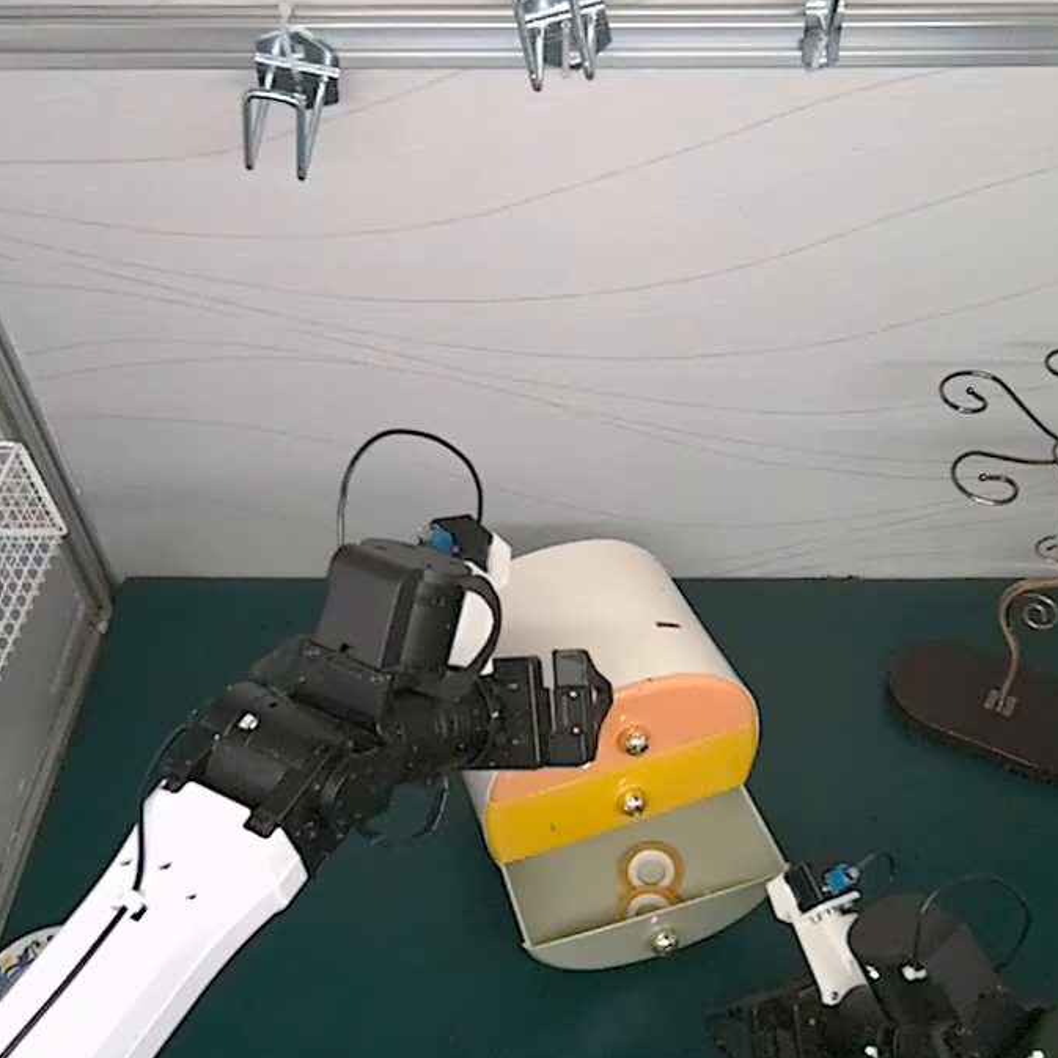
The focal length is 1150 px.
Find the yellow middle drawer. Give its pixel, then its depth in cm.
(530, 821), 89.6 cm
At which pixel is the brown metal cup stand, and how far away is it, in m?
(1006, 711), 1.114 m
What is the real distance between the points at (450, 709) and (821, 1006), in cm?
32.5
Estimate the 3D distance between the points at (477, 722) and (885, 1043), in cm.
32.4
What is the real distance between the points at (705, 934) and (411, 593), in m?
0.490
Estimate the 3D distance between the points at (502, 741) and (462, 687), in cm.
4.2
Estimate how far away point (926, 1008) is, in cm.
65.5
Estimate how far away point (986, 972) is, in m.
0.660
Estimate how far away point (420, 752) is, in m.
0.592
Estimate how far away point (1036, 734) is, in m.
1.094
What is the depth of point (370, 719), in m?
0.551
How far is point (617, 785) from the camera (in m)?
0.900
